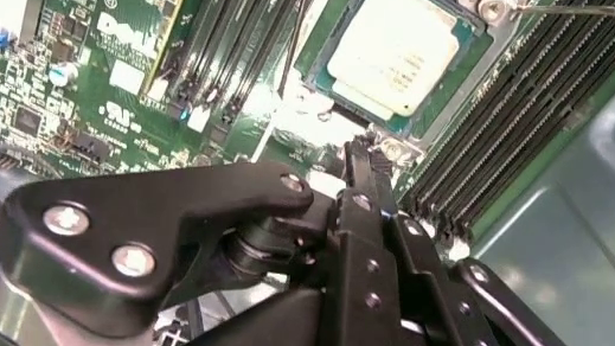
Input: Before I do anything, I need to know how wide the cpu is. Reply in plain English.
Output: The width across the cpu works out to 4.2 centimeters.
